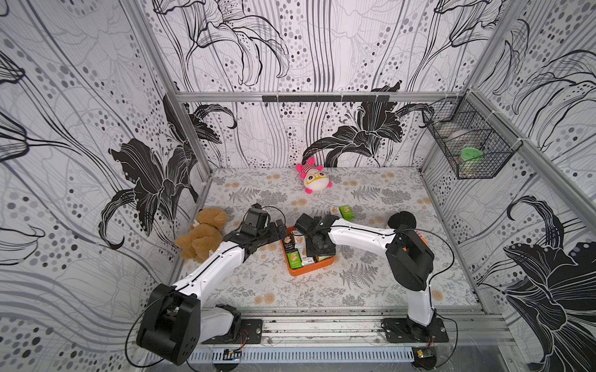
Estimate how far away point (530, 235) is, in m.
0.683
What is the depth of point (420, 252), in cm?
52.0
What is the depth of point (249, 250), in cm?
61.0
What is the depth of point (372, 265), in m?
0.901
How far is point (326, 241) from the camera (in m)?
0.666
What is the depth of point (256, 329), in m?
0.749
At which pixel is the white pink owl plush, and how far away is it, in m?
(314, 179), 1.098 m
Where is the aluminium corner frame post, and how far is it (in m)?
(183, 118), 0.995 m
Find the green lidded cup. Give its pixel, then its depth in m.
(469, 159), 0.734 m
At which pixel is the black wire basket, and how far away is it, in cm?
(475, 143), 82.5 cm
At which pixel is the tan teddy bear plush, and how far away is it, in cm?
(210, 220), 93.0 cm
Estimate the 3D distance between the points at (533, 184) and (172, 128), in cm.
128.9
